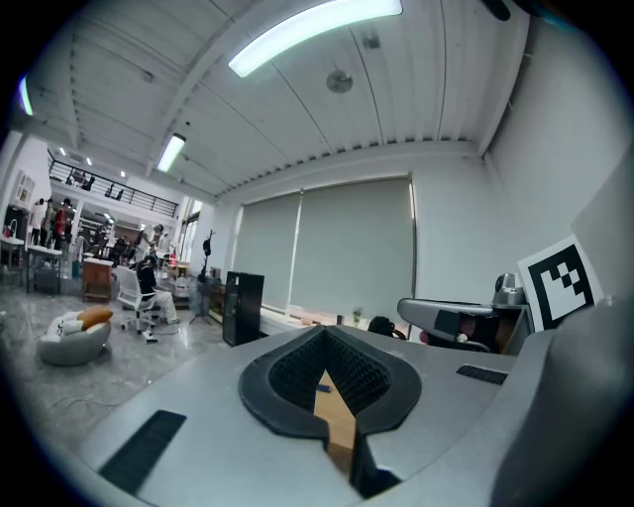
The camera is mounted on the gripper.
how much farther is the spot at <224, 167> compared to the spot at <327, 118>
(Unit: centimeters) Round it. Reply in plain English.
In this image, the spot at <224, 167> is behind the spot at <327, 118> by roughly 92 cm.
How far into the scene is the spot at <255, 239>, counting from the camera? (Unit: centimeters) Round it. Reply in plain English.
From the viewpoint of this photo, the spot at <255, 239> is 287 cm away.
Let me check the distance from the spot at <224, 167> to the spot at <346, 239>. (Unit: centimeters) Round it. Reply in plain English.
The real-world distance between the spot at <224, 167> and the spot at <346, 239> is approximately 260 cm.
